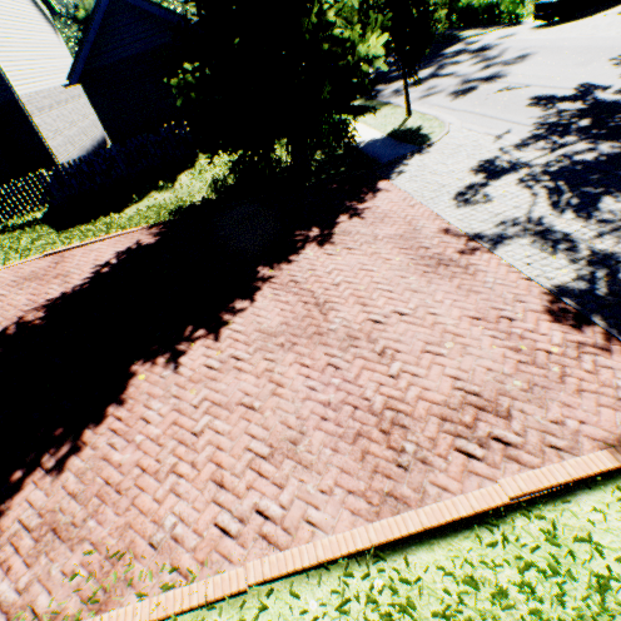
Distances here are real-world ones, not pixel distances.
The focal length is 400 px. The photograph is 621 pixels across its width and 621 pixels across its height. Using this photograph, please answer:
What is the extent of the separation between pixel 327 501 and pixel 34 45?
23354mm

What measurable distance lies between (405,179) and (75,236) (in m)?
10.0

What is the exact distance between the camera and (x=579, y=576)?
11.4 feet

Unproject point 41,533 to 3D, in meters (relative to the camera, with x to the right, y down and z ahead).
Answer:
(-2.90, 2.40, 4.19)

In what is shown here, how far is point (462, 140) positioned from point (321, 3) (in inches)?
218

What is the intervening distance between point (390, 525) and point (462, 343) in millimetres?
2802

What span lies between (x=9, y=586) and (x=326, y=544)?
3.13m

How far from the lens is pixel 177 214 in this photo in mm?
12067

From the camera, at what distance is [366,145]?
14191 millimetres

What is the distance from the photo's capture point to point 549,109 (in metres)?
12.4

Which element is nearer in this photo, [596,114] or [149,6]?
[596,114]

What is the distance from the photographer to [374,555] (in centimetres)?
373

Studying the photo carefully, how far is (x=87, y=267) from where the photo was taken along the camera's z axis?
982cm

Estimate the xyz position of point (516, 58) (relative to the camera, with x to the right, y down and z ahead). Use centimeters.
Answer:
(938, -1159, 1871)

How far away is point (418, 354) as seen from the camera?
5660 millimetres

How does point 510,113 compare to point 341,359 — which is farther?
point 510,113

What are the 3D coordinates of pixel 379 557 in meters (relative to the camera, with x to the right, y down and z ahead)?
(0.61, 2.22, 3.71)

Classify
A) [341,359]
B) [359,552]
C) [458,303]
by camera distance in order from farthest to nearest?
[458,303]
[341,359]
[359,552]

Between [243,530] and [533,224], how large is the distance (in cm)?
725

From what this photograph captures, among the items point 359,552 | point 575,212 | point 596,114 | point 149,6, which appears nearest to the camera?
point 359,552

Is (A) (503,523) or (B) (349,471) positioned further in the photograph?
(B) (349,471)

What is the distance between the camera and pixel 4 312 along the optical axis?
8590mm

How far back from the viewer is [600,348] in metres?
5.33
